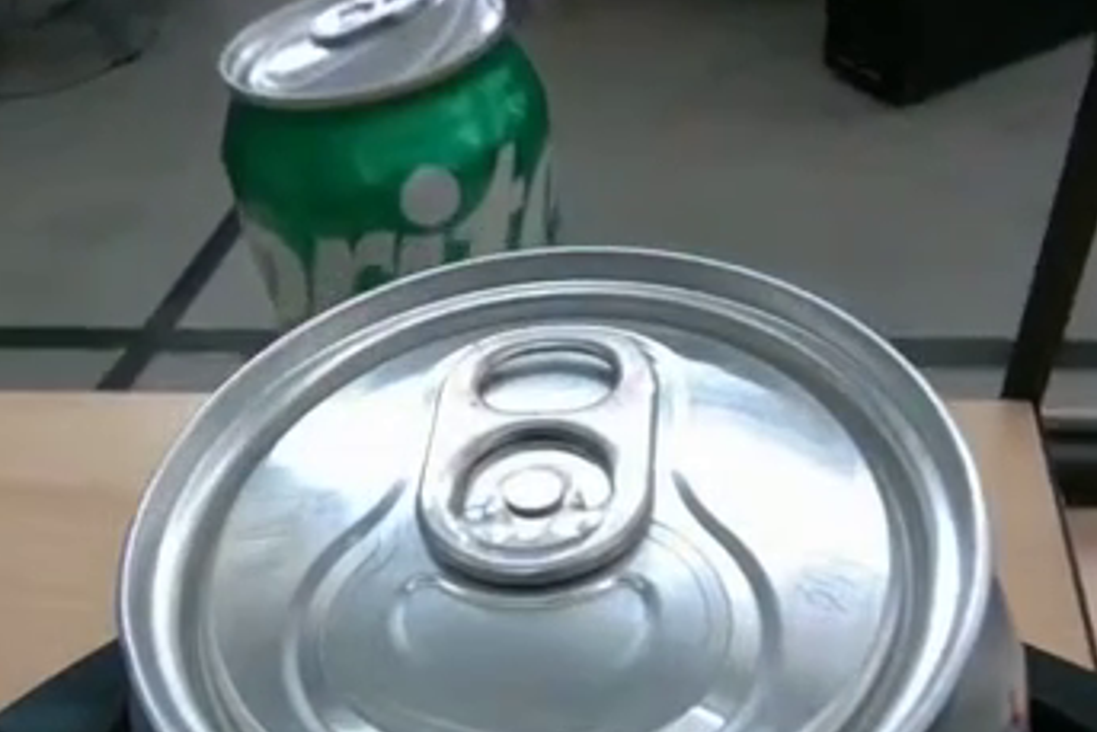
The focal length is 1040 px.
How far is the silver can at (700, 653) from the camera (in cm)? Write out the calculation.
True size ~ 6.2 cm
Edges: (129, 653), (1018, 653)
Apparent size = 1018 - 129 = 889 px
Distance = focal length * true size / apparent size = 1040 * 6.2 / 889 = 7.3 cm
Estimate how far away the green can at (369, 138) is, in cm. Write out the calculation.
True size ~ 6.1 cm
Edges: (232, 182), (540, 85)
Apparent size = sqrt((540 - 232)**2 + (182 - 85)**2) = 323 px
Distance = focal length * true size / apparent size = 1040 * 6.1 / 323 = 19.6 cm
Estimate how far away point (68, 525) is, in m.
0.294
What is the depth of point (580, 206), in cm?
199.2
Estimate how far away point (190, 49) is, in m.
2.830
